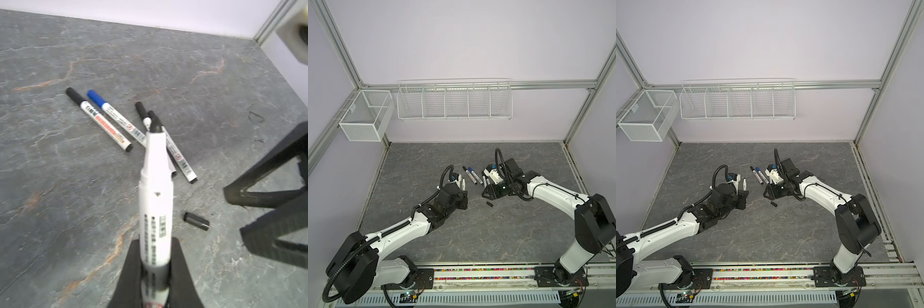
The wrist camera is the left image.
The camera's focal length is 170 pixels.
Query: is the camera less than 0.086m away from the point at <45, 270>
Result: No.
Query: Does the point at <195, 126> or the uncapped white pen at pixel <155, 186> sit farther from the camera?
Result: The point at <195, 126>.
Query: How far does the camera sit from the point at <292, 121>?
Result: About 0.452m.
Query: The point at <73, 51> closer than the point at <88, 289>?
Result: No.
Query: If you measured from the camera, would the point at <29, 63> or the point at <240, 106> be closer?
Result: The point at <29, 63>.
